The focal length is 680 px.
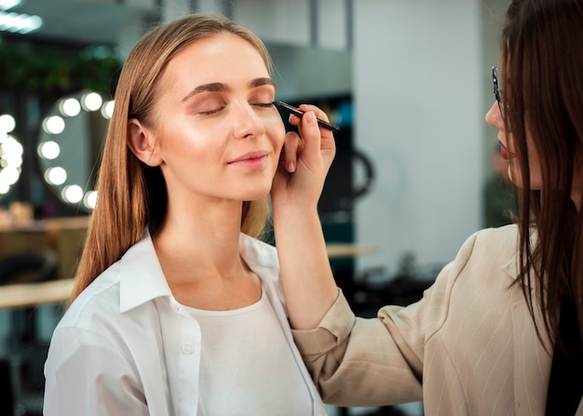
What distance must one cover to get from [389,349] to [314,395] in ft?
0.66

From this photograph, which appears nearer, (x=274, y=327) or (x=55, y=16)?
(x=274, y=327)

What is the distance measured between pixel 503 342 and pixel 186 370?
0.59 m

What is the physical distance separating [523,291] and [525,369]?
0.15 metres

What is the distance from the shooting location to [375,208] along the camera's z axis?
7633 mm

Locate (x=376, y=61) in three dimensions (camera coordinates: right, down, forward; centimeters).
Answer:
(94, -161, 755)

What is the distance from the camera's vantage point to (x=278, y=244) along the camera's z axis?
1.45 m

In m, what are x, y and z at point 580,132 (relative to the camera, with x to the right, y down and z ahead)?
(0.46, -0.12, 1.08)

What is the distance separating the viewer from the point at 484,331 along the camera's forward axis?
131 cm

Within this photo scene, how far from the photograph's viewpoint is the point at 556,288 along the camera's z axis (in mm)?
1176

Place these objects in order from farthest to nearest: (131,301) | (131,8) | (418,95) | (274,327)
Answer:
(418,95), (131,8), (274,327), (131,301)

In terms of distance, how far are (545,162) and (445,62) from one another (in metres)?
6.14

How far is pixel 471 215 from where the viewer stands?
698cm

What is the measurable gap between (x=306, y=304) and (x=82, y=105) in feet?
22.8

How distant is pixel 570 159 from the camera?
1.12 m

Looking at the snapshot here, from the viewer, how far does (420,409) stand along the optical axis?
428 centimetres

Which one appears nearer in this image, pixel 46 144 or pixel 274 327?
pixel 274 327

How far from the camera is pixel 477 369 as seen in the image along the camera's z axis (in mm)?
1294

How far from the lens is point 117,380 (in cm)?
111

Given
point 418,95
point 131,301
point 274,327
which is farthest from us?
point 418,95

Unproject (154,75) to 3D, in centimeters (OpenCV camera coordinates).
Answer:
(-26, -25, 129)

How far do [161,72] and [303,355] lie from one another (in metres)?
0.64

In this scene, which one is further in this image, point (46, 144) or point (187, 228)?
point (46, 144)
